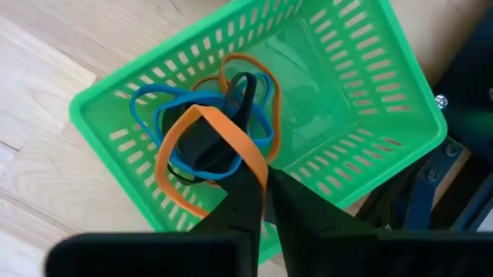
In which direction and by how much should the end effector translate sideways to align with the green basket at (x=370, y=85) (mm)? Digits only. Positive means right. 67
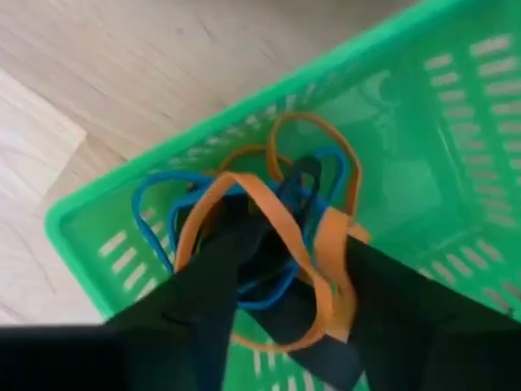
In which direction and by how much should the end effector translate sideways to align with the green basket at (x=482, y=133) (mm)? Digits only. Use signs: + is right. 74
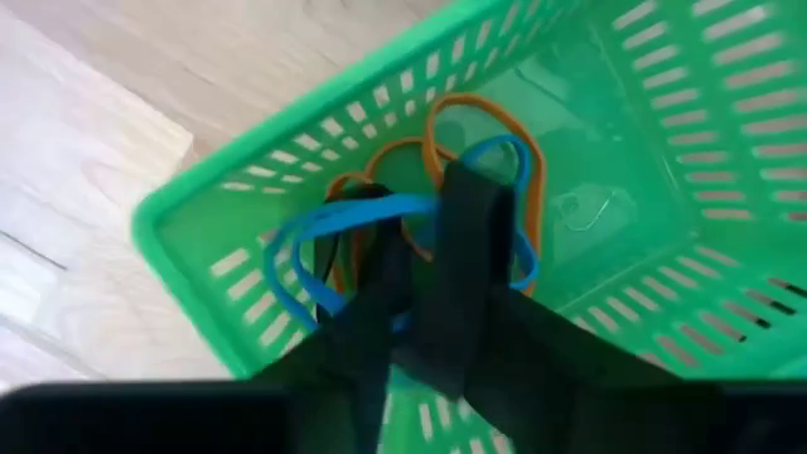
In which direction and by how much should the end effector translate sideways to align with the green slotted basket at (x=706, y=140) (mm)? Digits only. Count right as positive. 83
